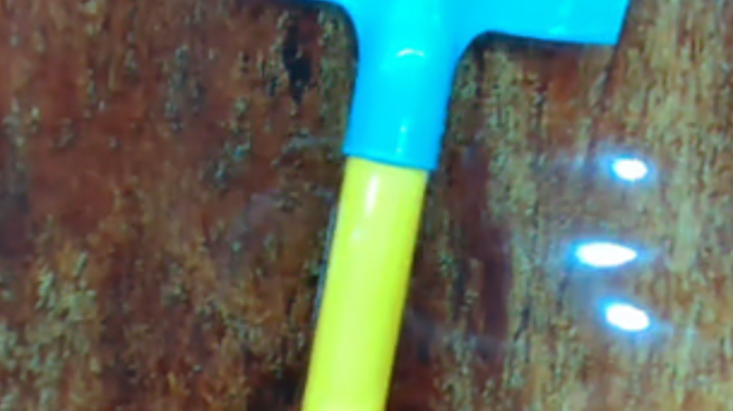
By my estimate, the spot at column 695, row 284 is 11.2 inches from the camera.
The photo places the spot at column 82, row 335 at a depth of 10.8 inches.
Along the camera's viewing axis, the spot at column 275, row 143 is 10.8 inches out.
The spot at column 392, row 198 lies at a distance from the spot at column 630, row 126 of about 2.7 inches.
Along the camera's viewing axis, the spot at column 392, row 198 is 10.0 inches out.
The spot at column 630, row 126 is at a depth of 11.1 inches.
The real-world distance between the spot at column 82, row 335 and the spot at column 695, row 284 is approximately 6.2 inches.
